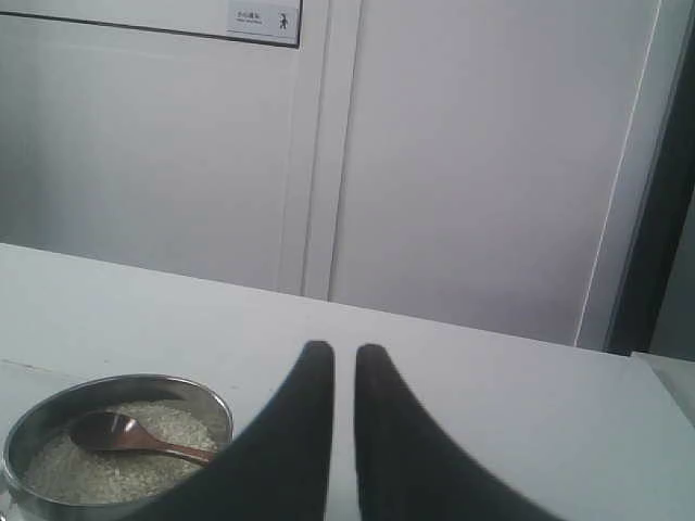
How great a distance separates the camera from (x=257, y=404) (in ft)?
1.654

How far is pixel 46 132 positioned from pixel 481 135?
0.889 metres

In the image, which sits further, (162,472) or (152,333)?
(152,333)

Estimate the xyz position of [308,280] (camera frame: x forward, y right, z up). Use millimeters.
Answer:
(1135, -79, -93)

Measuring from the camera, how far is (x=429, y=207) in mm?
1059

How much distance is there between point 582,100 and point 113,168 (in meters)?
0.932

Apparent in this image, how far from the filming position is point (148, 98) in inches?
42.29

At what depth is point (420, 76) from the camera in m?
0.995

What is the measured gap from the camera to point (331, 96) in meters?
1.023

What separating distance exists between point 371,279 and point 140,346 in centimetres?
60.5

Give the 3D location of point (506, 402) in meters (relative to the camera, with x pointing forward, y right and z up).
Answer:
(0.574, 0.171, -0.176)

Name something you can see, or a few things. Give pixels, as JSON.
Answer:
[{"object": "bowl", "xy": [119, 507]}]

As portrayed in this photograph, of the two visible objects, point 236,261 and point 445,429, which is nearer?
point 445,429

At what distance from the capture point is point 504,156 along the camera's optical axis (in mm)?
1016

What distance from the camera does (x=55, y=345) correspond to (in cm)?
56.6

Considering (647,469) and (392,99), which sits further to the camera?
(392,99)

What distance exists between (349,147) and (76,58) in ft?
1.869

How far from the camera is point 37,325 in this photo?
0.605 m
